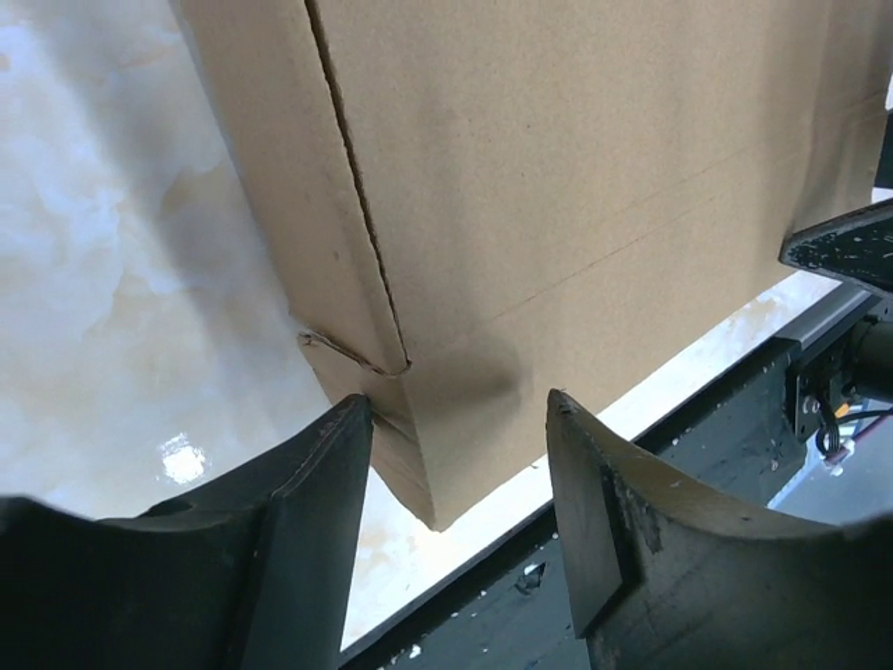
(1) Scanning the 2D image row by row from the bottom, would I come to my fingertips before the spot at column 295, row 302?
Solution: yes
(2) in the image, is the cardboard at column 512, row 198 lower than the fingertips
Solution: no
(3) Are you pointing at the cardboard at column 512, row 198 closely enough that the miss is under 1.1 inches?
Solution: no
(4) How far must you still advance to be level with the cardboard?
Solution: 1.2 inches
